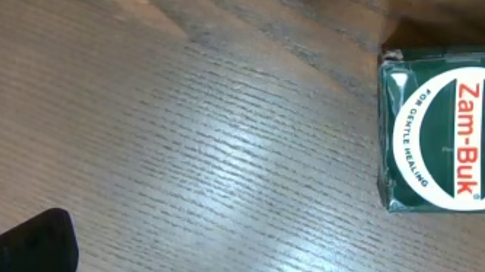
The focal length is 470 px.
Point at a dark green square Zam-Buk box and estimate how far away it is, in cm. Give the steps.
Position in the image: (465, 96)
Endpoints: (468, 48), (468, 211)
Span in the image = 211 − 48 = 163 px
Actual span ≈ 6.2 cm
Depth = focal length × actual span ÷ span in the image = 470 × 6.2 ÷ 163 = 17.9 cm
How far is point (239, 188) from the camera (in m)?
0.217
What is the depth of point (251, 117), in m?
0.210
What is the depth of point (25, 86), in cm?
21.9
